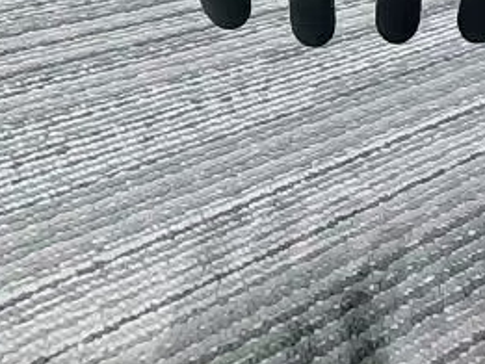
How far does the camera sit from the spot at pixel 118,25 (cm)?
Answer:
Around 32.7 cm.
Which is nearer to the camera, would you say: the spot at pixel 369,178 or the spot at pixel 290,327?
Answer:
The spot at pixel 290,327 is in front.
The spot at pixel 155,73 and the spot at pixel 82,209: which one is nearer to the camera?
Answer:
The spot at pixel 82,209 is closer to the camera.
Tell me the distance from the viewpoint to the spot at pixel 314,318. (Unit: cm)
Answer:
I'd estimate 22.3 cm.
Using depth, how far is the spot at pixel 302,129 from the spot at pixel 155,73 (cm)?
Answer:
Looks like 8.1 cm.
